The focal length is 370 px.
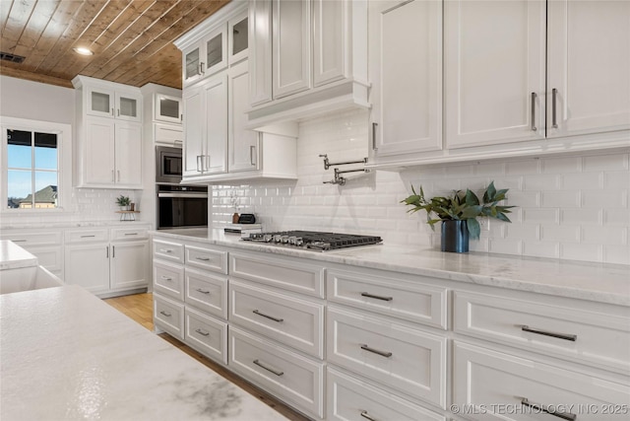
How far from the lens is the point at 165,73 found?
4.58 meters

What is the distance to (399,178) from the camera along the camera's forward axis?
2.29 m

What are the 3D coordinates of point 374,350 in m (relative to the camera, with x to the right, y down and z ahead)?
(0.26, 0.62, 1.63)

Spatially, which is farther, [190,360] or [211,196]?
[211,196]

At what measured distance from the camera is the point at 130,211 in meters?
5.25

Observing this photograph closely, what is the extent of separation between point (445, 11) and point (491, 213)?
3.23ft

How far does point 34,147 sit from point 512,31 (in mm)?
5427

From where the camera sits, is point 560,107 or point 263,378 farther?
point 263,378

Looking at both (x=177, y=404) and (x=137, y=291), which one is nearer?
(x=177, y=404)

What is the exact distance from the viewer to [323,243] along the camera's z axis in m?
1.99

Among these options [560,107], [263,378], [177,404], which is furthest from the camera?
[263,378]

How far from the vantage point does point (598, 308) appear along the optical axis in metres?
1.08

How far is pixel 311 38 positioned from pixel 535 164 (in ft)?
4.69

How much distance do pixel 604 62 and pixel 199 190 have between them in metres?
4.71

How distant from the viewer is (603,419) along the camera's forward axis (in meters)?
1.08

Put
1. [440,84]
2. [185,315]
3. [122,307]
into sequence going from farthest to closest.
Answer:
[122,307] > [185,315] > [440,84]

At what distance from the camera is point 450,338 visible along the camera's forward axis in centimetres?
139

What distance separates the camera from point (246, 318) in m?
2.33

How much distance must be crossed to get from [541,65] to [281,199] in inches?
82.5

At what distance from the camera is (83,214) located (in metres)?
5.01

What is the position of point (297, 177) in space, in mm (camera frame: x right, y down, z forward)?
(-138, -261, 2961)

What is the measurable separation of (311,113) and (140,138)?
12.5 feet

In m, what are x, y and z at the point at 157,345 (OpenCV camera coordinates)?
(-0.27, 0.23, 0.63)
